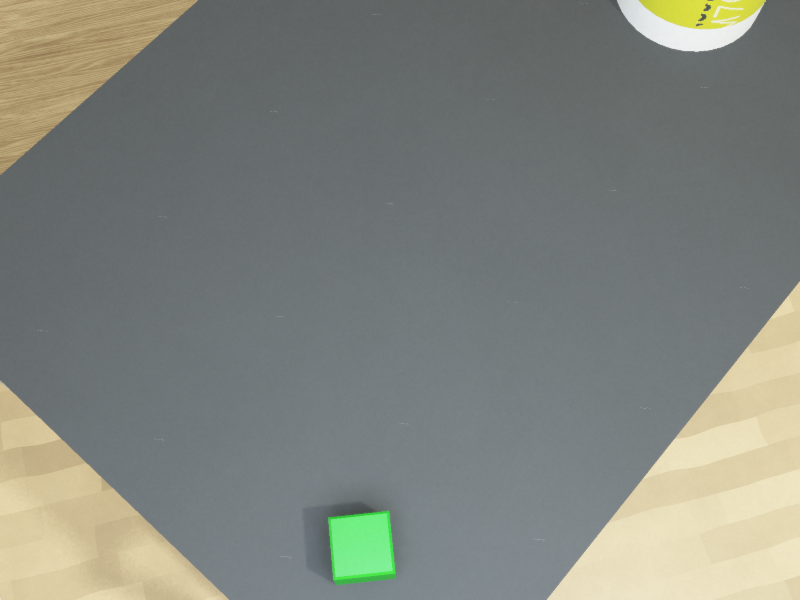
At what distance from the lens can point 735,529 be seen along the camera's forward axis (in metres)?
0.853

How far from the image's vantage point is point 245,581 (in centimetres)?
34.4

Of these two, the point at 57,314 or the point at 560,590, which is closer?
the point at 57,314

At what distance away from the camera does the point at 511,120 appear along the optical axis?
405 mm

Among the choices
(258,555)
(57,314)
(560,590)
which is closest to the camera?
(258,555)

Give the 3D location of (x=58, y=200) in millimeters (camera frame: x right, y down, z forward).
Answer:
(-131, -38, 393)

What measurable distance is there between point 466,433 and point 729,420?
1.927 feet

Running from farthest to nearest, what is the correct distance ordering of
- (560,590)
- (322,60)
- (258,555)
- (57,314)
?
(560,590) → (322,60) → (57,314) → (258,555)

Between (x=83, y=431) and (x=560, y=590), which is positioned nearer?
(x=83, y=431)

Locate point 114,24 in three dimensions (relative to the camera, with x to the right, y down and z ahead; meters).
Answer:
(-0.531, -0.512, 1.905)

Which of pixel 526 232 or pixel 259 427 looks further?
pixel 526 232

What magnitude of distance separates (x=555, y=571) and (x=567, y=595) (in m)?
0.518

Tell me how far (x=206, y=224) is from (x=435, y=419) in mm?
115

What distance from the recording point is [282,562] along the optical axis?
34.6 cm

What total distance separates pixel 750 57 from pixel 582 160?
0.085 m

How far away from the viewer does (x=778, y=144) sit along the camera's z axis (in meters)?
0.402

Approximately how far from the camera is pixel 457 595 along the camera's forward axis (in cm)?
34.2

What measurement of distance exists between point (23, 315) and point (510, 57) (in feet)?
0.703

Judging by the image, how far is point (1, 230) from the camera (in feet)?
1.273

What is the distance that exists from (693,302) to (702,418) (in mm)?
539

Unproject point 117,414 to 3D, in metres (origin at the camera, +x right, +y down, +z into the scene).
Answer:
(-0.100, 0.041, 0.364)

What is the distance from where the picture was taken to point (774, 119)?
1.332 ft

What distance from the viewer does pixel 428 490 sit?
1.163 ft
